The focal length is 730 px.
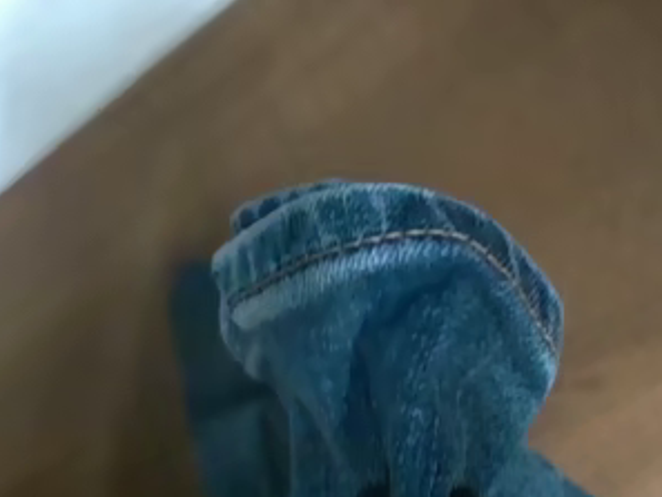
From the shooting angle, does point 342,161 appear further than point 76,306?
No

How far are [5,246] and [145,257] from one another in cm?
16.4

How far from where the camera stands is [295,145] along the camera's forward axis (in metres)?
0.57

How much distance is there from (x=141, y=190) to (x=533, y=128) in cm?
33.4

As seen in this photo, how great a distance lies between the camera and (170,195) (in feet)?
2.03

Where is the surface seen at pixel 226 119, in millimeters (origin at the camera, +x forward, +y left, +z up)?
(605, 83, 105)

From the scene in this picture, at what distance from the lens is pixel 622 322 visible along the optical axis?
1.436 feet

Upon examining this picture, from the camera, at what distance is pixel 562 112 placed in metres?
0.48

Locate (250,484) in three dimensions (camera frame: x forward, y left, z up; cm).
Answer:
(52.0, 5.5, -16.8)

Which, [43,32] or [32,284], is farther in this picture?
[32,284]

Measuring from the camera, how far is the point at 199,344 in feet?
1.91

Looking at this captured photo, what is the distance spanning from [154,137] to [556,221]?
0.35m

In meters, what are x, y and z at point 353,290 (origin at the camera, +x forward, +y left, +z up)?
(0.112, -0.004, -0.007)

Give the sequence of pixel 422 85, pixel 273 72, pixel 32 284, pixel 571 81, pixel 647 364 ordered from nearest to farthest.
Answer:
pixel 647 364 < pixel 571 81 < pixel 422 85 < pixel 273 72 < pixel 32 284

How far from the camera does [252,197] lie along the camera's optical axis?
0.58m

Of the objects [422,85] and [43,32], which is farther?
[43,32]

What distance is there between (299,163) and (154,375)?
206 millimetres

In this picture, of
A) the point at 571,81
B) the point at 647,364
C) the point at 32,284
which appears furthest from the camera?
the point at 32,284

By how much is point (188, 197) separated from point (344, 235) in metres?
0.51

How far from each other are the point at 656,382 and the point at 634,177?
0.13 m

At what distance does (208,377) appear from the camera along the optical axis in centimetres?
57.2

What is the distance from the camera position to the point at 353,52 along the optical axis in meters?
0.56

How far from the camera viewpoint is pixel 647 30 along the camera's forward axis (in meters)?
0.46
